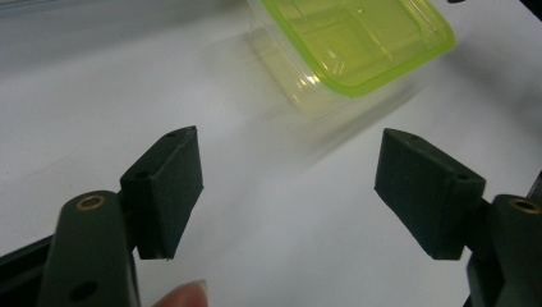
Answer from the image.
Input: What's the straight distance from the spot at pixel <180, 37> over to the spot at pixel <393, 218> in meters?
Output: 0.194 m.
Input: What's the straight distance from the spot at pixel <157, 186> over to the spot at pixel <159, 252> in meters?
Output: 0.020 m.
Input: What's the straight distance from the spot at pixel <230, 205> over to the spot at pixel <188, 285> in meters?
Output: 0.046 m.
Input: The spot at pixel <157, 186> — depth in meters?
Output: 0.069 m.
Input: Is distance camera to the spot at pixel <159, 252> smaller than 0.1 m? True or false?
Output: True.
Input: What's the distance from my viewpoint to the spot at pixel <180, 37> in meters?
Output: 0.193 m.
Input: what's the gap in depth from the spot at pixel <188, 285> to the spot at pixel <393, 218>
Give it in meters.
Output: 0.059 m.
